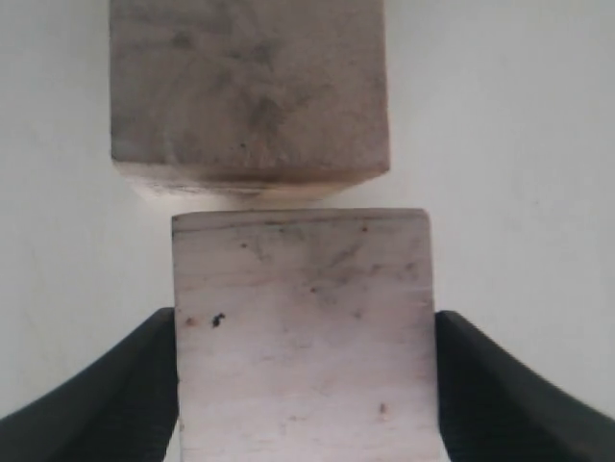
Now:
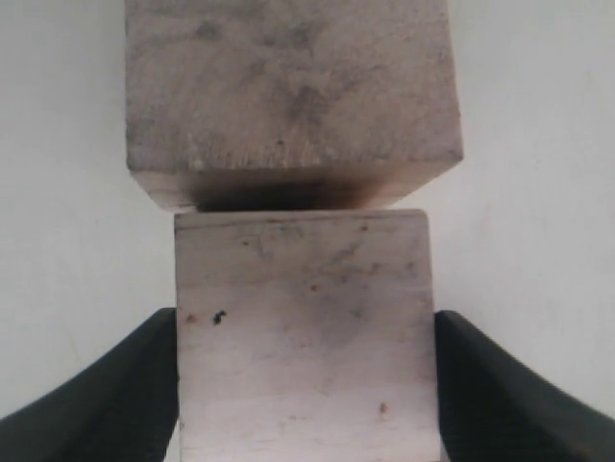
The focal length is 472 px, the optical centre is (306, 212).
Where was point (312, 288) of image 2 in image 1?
moved
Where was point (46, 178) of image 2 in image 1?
[15, 118]
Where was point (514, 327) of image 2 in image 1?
hidden
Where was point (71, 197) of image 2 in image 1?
[39, 138]
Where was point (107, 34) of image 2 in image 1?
out of view
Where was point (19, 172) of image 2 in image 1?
out of view
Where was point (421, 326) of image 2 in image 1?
moved
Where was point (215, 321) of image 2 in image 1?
moved
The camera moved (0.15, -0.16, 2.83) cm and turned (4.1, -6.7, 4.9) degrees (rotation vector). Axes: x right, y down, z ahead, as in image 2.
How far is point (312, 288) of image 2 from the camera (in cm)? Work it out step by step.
Match in image 1: it moved, so can't triangulate
Depth by eye: about 9.4 cm
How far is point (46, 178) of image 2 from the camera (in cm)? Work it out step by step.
Match in image 1: (15, 118)
Lens distortion: small
Corrected for the turn = (15, 118) rotated by (-4.1, 6.7, -4.9) degrees = (84, 178)
Disparity in x = 84 - 46 = 38 px
Pixels from centre = 84 - 306 = -222 px
Depth = (focal length * move right - pixels from centre * move ahead) / disparity = (472 * 0.15 - (-222) * 2.83) / 38 = (70.8 - (-628.26)) / 38 = 699.06 / 38 = 18.4 cm
